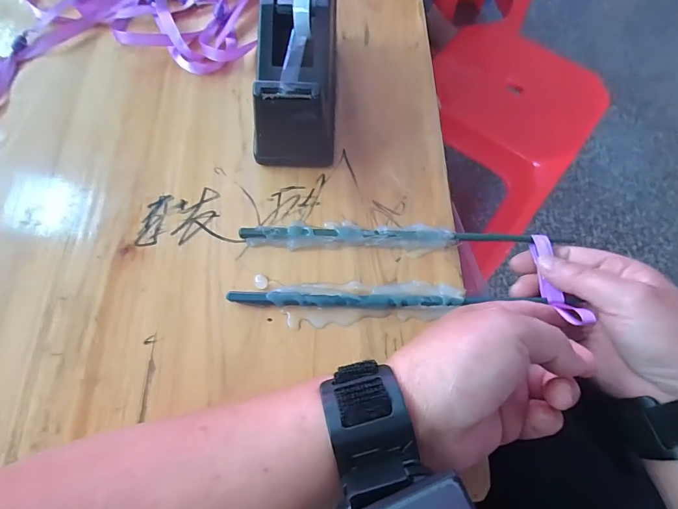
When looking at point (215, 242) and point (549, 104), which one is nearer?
point (215, 242)

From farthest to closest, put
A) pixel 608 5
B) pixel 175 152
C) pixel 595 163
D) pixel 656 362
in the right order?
pixel 608 5
pixel 595 163
pixel 175 152
pixel 656 362

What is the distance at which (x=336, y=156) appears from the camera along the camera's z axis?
0.301 m

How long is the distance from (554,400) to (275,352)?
15.7 cm

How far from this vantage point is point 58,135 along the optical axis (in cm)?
29.7

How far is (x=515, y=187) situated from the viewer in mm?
677

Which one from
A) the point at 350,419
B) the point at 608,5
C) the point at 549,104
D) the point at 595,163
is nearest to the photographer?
the point at 350,419

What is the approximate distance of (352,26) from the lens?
1.179ft

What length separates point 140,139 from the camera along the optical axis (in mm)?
301

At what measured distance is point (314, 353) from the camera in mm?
240

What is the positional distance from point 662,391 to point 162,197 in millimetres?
343

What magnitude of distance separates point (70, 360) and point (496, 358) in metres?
0.245

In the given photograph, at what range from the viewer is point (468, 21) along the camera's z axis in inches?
57.18

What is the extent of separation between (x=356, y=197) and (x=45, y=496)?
23.5 cm

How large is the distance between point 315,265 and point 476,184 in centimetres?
103.2

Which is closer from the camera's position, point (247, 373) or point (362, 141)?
point (247, 373)

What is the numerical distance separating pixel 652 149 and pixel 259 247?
1.445 meters

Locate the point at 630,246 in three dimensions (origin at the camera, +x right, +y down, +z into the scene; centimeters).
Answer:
(82.6, -2.3, 107.4)

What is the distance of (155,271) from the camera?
25.9 centimetres

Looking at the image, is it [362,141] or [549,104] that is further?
[549,104]

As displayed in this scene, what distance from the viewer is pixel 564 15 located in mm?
1482

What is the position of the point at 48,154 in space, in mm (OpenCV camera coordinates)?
(-221, -76, 287)

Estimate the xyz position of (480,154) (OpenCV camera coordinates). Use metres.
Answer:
(0.254, -0.180, 0.678)
